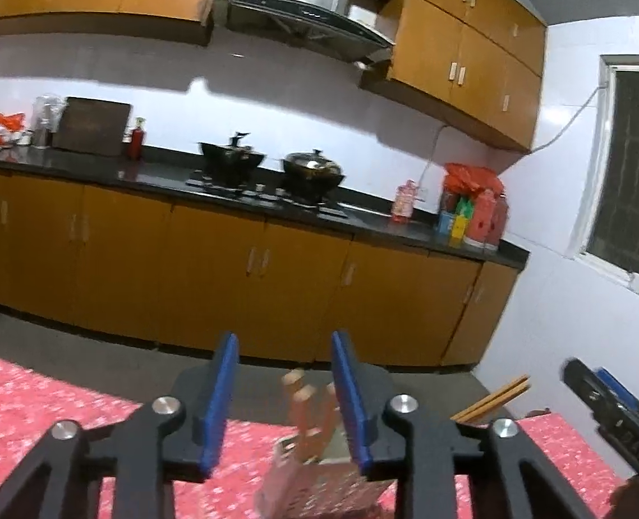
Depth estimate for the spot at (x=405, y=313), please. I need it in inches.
67.2 inches
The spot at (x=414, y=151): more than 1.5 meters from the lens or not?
yes
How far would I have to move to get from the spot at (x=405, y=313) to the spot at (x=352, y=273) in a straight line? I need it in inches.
15.7 inches
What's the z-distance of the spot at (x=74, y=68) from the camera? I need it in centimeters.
133.0 centimeters
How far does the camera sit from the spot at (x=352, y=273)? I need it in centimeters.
154.1 centimeters
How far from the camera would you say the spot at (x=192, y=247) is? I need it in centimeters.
130.6 centimeters
